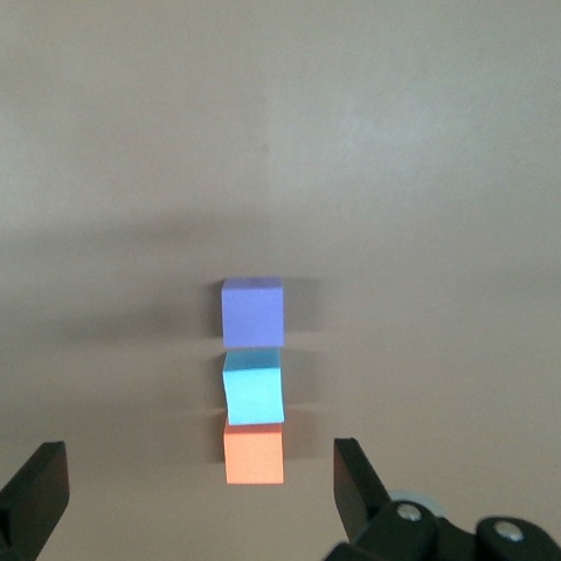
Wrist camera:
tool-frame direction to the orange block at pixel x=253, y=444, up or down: Down
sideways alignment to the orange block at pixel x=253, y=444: Right 4cm
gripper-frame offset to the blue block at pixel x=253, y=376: Right 4cm; down 7cm; forward 30cm
